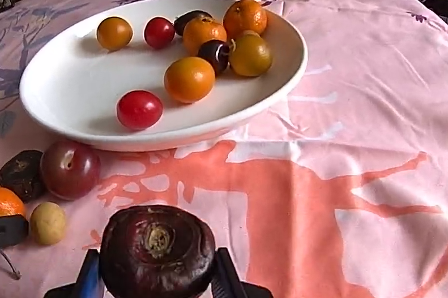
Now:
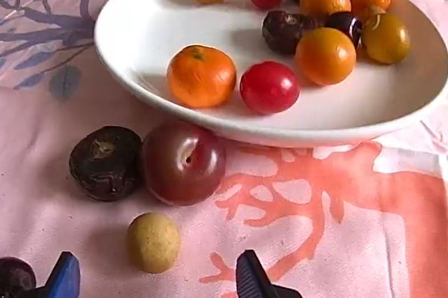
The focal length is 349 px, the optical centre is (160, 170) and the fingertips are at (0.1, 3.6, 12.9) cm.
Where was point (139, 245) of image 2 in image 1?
[35, 225]
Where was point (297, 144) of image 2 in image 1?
[156, 147]
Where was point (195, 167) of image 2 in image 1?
[73, 170]
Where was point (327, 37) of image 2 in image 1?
[187, 64]
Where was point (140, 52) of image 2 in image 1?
[55, 95]
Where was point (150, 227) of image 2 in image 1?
[42, 211]
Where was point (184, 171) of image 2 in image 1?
[65, 173]
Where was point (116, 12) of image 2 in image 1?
[38, 65]
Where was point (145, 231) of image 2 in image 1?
[39, 214]
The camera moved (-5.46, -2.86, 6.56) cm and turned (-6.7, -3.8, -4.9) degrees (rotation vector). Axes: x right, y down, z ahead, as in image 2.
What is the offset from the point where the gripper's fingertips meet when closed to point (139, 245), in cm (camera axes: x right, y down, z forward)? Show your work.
In image 1: (35, 225)
Lens distortion: too large to triangulate
Depth ≈ 14.1 cm
Right of the camera = (x - centre x) × depth / focal length = (139 - 160) × 14.1 / 349 = -0.8 cm
Down from the camera = (y - centre y) × depth / focal length = (245 - 170) × 14.1 / 349 = 3.0 cm
From the fingertips = (right, down, depth) - fingertips = (-0.8, 3.0, 14.1) - (0.1, 3.6, 12.9) = (-0.9, -0.6, 1.2) cm
Would closing now pinch that exact spot? maybe
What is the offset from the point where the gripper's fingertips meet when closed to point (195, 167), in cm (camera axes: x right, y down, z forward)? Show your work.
In image 1: (73, 170)
Lens distortion: small
Without the rotation = (73, 170) rotated by (6.7, 3.8, 4.9) degrees = (99, 123)
Disparity in x = 99 - 195 = -96 px
Pixels from centre = 99 - 160 = -61 px
Depth = (focal length × move right - pixels from centre × move ahead) / disparity = (349 × (-5.46) - (-61) × 6.56) / (-96) = (-1905.54 - (-400.16)) / (-96) = -1505.38 / (-96) = 15.7 cm
Right of the camera = (x - centre x) × depth / focal length = (195 - 160) × 15.7 / 349 = 1.6 cm
Down from the camera = (y - centre y) × depth / focal length = (167 - 170) × 15.7 / 349 = -0.1 cm
From the fingertips = (right, down, depth) - fingertips = (1.6, -0.1, 15.7) - (0.1, 3.6, 12.9) = (1.5, -3.7, 2.8) cm
Would closing now pinch that exact spot? no
